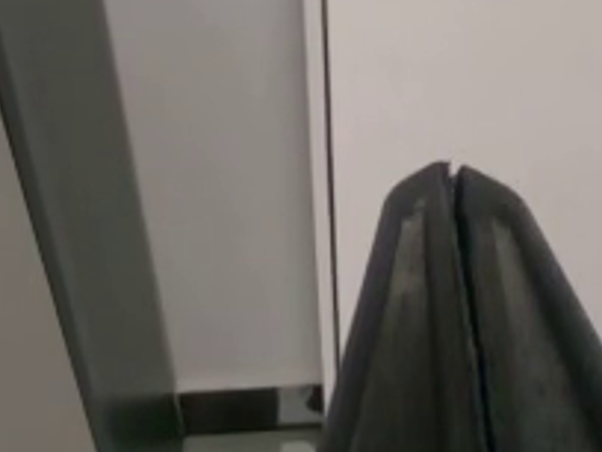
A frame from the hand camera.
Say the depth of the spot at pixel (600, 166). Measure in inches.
approx. 24.9 in
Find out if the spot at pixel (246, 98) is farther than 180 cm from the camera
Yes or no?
no
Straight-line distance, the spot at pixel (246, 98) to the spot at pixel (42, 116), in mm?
approx. 301 mm
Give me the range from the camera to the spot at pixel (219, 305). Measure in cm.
approx. 108.3 cm
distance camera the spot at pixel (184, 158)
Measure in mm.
approx. 955 mm
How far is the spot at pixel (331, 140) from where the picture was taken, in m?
approx. 0.612 m
